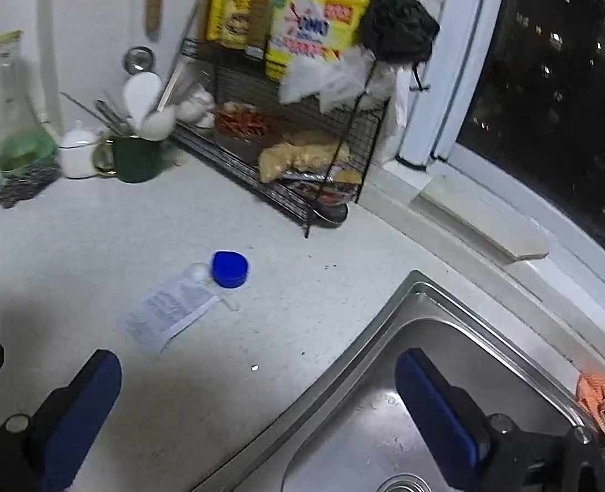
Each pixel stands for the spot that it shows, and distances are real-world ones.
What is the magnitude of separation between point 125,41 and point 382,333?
0.591 metres

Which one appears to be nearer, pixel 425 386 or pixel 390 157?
pixel 425 386

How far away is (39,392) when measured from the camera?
0.711 feet

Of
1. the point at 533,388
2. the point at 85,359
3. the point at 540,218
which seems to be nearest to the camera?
the point at 85,359

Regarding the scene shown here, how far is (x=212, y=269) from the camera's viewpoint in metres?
0.359

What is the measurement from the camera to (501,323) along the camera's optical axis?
41.6 cm

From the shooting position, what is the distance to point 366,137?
0.477 metres

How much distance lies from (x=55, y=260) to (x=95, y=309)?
10.1 cm

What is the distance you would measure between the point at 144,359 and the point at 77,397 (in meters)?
0.239

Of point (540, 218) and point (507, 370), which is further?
point (540, 218)

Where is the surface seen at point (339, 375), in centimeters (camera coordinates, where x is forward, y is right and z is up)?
(31.2, 3.8, -12.6)

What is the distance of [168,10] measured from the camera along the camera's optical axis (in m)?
0.434

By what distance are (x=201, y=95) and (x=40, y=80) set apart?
1.089 feet

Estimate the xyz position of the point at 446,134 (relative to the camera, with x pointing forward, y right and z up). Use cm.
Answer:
(47.6, 23.0, 17.4)

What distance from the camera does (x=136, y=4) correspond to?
0.397 meters

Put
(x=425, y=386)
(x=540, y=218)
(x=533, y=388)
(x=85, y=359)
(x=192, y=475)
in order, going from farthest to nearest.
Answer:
(x=540, y=218) > (x=533, y=388) > (x=85, y=359) > (x=192, y=475) > (x=425, y=386)

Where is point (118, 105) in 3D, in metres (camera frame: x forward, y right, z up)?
(0.483, -0.311, 0.250)

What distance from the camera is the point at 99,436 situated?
0.212m

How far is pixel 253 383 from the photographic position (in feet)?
0.948

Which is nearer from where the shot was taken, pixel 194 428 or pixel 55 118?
pixel 194 428

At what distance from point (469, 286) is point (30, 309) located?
577 millimetres

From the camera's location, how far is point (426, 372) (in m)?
0.093

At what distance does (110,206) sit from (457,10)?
1.882ft
